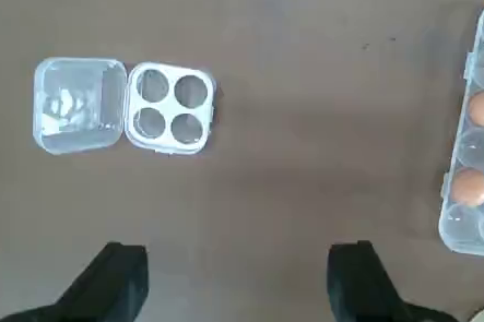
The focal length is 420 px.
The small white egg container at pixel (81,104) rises 118 millimetres from the tabletop.
